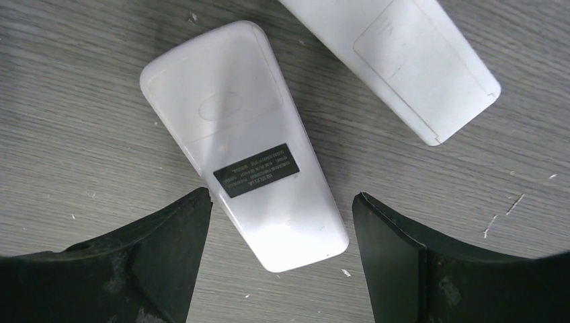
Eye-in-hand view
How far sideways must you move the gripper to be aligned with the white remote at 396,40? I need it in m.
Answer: 0.04 m right
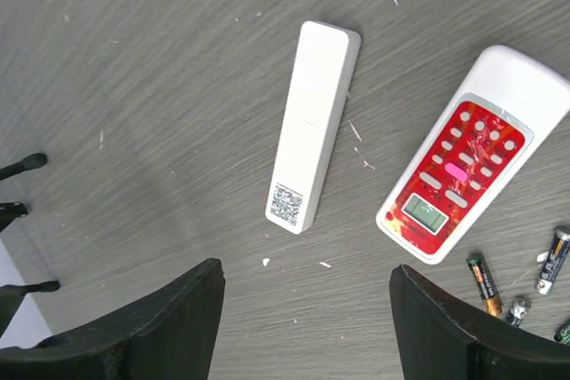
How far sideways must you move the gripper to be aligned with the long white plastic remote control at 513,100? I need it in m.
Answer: 0.11 m right
